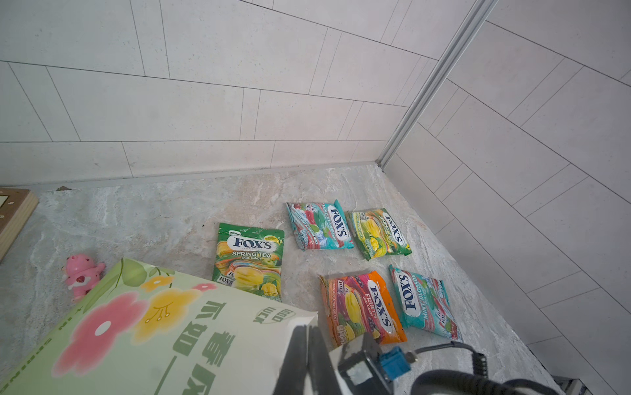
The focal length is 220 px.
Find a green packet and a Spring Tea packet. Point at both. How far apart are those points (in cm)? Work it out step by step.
Green packet: pixel (375, 231), depth: about 55.1 cm
Spring Tea packet: pixel (248, 258), depth: about 41.7 cm
Offset across the image: about 28.6 cm
Depth offset = 55.1 - 41.7 = 13.4 cm
Distance = sqrt(offset across the image^2 + depth offset^2) = sqrt(28.6^2 + 13.4^2) = 31.6 cm
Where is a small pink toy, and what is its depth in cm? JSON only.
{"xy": [82, 272], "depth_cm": 32.1}
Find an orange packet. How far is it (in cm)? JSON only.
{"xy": [360, 310], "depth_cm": 41.2}
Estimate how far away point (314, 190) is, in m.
0.631
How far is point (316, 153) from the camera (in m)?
0.710
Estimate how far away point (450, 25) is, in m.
0.573
